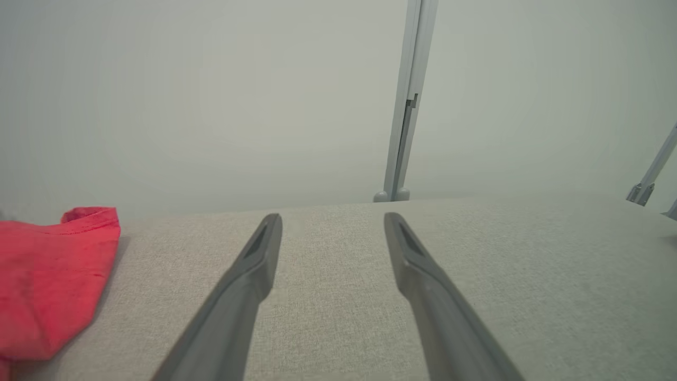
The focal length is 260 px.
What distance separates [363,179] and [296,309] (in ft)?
1.75

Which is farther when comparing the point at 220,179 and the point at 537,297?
the point at 220,179

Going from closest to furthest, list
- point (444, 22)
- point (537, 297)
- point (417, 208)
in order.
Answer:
point (537, 297), point (417, 208), point (444, 22)

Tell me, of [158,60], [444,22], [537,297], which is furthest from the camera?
[444,22]

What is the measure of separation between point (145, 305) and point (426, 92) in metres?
0.69

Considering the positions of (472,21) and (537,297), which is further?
(472,21)

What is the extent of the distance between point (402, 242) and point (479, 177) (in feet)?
2.76

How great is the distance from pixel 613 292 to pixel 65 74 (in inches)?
36.82

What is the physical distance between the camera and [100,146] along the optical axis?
0.56 m

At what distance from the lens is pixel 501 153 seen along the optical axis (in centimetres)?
77.7

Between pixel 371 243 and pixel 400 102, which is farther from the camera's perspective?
pixel 400 102

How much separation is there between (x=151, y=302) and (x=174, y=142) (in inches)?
18.39

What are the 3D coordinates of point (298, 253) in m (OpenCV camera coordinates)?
(-0.047, 0.060, 0.304)

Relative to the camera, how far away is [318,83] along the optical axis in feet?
1.93

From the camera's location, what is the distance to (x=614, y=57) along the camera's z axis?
67.0 cm

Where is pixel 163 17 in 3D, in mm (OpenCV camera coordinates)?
(-335, -354, 475)

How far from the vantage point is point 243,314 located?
66 mm

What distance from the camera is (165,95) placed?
1.772 feet

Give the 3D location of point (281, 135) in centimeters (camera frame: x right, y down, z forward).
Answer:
(-13.8, -16.3, 62.8)

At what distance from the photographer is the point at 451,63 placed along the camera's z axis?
0.62m

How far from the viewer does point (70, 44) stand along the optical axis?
18.21 inches

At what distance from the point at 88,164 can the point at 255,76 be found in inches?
17.33

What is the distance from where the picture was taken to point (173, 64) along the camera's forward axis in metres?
0.52
